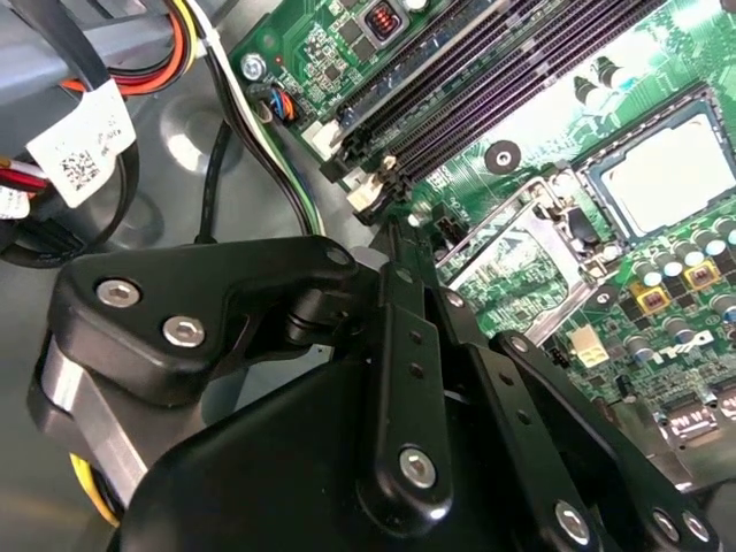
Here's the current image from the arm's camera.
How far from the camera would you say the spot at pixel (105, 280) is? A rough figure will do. 7cm
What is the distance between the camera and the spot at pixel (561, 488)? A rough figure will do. 7cm
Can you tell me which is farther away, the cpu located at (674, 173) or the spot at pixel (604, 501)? the cpu located at (674, 173)
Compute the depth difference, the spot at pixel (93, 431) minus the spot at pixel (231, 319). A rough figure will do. -2cm
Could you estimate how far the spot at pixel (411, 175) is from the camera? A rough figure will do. 15cm
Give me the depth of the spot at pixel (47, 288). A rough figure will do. 17cm
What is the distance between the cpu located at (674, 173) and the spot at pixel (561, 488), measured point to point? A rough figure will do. 12cm
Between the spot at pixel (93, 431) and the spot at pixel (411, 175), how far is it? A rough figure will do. 12cm
